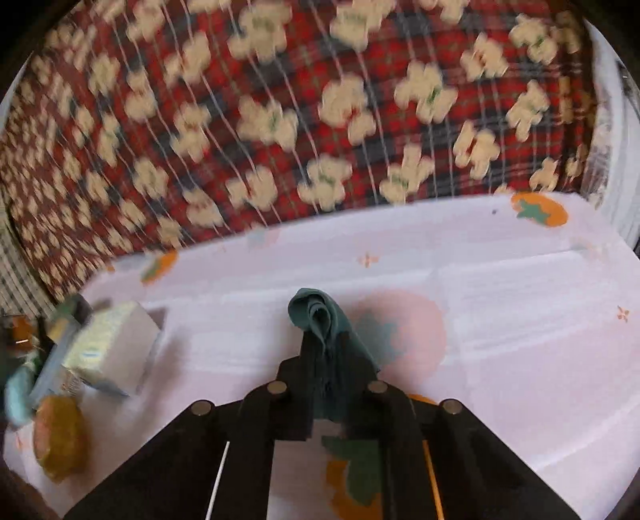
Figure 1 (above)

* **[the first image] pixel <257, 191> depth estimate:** 31.3cm
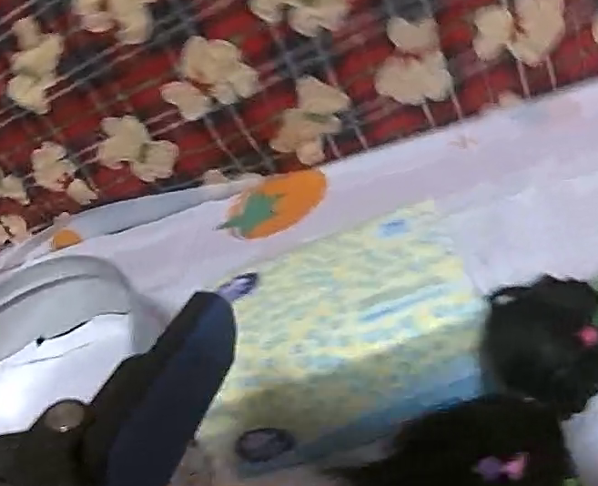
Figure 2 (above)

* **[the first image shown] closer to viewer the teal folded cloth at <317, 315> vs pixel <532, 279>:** the teal folded cloth at <317, 315>
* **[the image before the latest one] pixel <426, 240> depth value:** 23.8cm
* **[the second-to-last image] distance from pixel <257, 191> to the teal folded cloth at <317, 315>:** 24.9cm
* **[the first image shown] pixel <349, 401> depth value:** 7.6cm
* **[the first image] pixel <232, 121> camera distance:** 23.2cm
